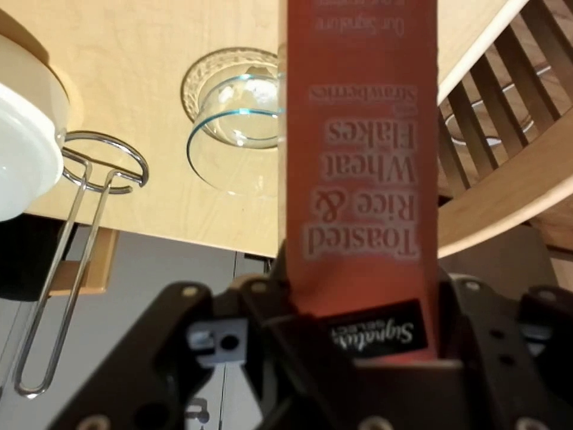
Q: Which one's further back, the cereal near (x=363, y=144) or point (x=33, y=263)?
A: Point (x=33, y=263) is more distant.
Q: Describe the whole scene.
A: A black gripper holds a red box with upside-down lettering near the edge of a light wooden table. A clear glass lies on the table, with a white rounded object and a looped metal wire piece at the left. A slatted wooden chair is at the right, and a gray floor shows below.
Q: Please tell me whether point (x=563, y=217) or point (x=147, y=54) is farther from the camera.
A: Point (x=563, y=217) is further.
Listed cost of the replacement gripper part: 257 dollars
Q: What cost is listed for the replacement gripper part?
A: 257 dollars
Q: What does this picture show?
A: It shows a gripper holding a red box of toasted rice and wheat flakes beside a wooden table with clear glassware on it.
